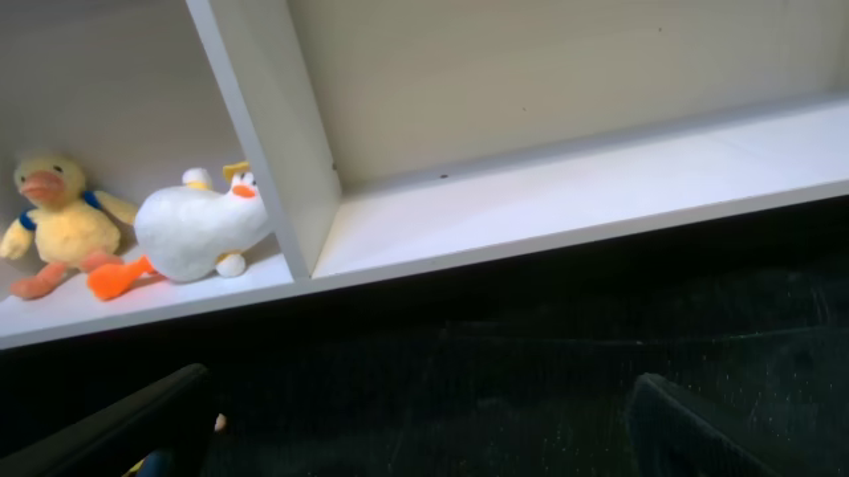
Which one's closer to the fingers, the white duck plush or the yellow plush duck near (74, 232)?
the white duck plush

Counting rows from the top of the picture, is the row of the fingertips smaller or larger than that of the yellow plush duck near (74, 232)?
larger

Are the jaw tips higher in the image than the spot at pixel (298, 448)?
yes

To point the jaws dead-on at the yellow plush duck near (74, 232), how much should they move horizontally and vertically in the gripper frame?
left by 33.1 cm, down by 10.9 cm

